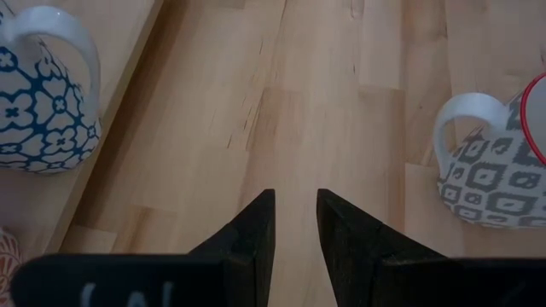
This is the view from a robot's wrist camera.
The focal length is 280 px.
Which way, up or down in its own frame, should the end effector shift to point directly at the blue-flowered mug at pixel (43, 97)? up
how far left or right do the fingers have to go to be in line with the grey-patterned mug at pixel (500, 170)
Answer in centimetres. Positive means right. 12.5
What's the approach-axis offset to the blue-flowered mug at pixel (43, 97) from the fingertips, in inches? 2.5
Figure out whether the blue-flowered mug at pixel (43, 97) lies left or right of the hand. left
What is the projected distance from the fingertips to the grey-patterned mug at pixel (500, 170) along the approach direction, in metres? 0.055
